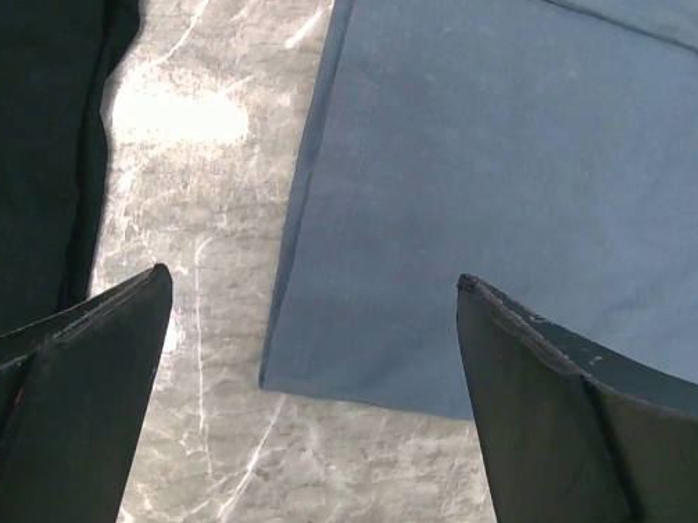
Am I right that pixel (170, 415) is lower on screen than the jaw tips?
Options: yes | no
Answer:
yes
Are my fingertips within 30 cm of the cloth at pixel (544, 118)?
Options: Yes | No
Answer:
Yes
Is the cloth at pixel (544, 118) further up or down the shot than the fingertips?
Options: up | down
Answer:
up
